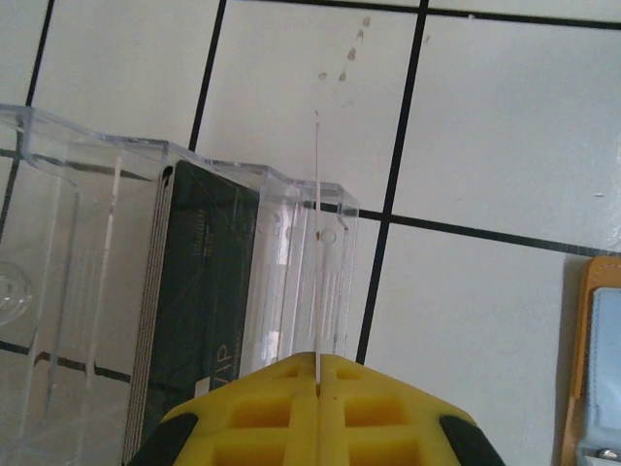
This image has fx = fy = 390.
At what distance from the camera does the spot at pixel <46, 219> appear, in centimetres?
20cm
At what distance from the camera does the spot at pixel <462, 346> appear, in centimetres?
17cm
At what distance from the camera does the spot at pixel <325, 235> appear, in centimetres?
17cm
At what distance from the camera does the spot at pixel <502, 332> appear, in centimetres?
16cm
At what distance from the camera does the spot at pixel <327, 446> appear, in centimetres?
6cm
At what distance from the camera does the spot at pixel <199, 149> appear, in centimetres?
19cm
